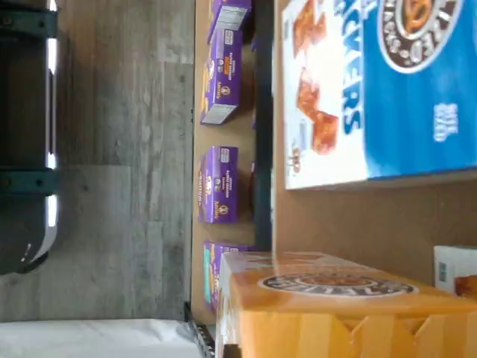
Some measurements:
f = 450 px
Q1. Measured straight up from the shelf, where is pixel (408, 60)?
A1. around 0.169 metres

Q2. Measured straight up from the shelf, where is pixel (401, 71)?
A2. around 0.164 metres

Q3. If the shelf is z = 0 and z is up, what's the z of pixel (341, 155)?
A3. around 0.105 metres

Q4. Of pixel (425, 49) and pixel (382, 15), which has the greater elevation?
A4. pixel (425, 49)

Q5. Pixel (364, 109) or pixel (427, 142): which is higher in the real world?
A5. pixel (427, 142)

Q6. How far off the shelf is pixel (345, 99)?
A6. around 0.112 metres

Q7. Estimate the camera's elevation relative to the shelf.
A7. around 0.336 metres

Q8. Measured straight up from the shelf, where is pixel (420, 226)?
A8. around 0.000 metres

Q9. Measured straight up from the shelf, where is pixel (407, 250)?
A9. around 0.000 metres

